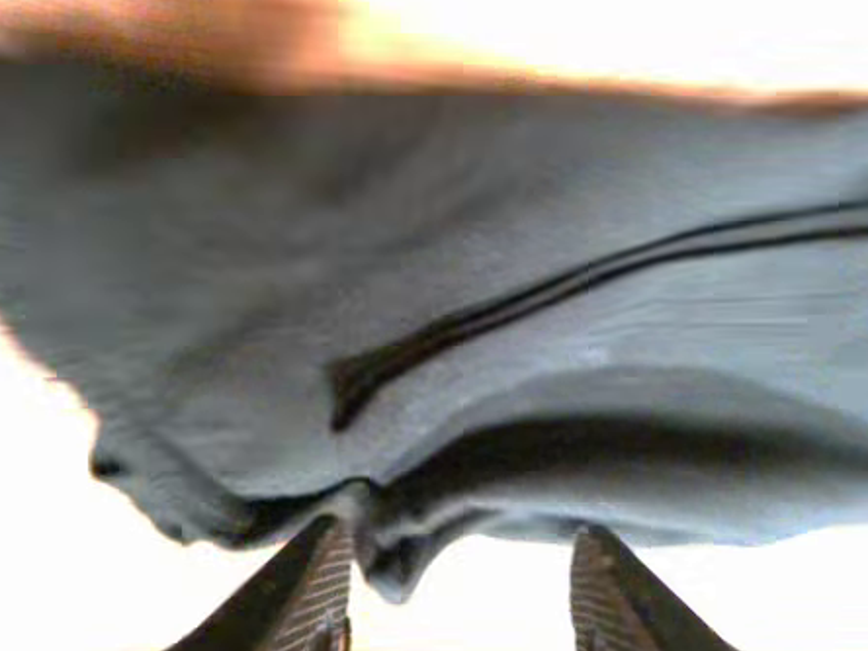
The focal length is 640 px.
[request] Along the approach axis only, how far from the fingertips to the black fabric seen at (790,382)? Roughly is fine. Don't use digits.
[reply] Eleven centimetres.
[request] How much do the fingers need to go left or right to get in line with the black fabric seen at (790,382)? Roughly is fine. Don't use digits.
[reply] Right: eleven centimetres.
